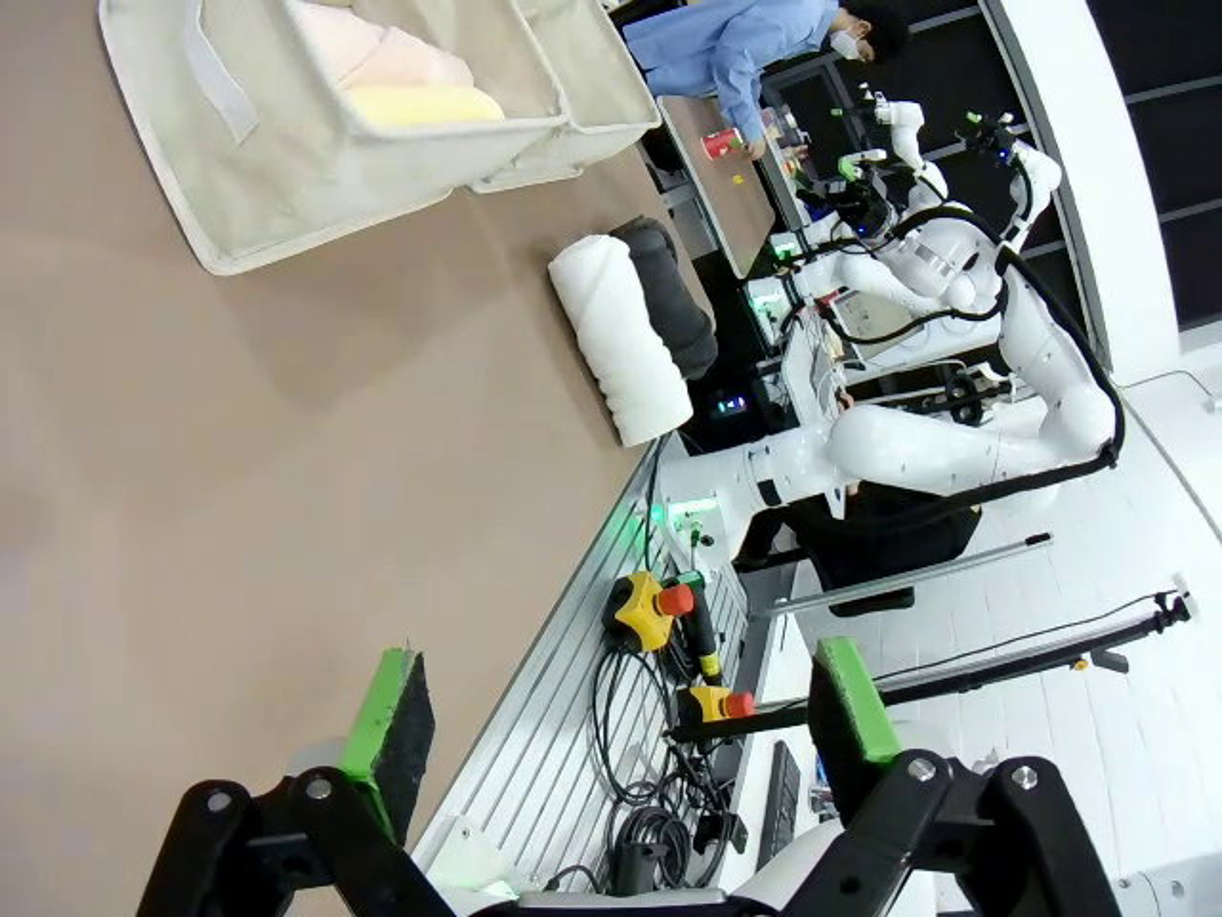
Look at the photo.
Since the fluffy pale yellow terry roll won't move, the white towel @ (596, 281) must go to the left in the image to meet it.
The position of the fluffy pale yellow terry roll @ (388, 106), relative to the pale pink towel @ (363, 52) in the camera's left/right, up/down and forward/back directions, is 0.7 inches to the right, 1.6 inches down and 0.5 inches forward.
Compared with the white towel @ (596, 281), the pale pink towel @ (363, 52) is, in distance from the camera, closer.
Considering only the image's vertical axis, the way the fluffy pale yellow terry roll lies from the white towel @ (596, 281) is up.
